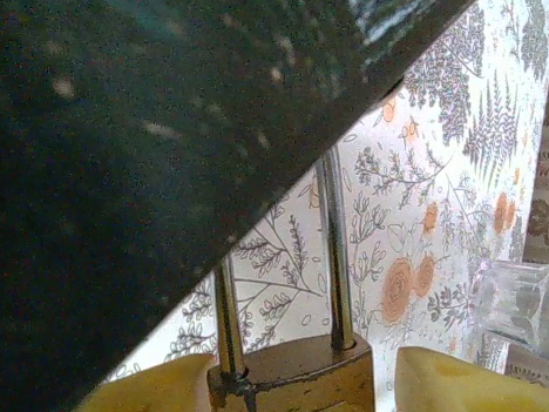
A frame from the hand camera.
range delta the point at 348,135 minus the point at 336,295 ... 4.2 inches
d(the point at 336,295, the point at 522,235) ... 19.5 inches
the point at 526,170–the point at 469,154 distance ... 7.8 inches
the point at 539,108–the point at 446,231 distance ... 11.1 inches
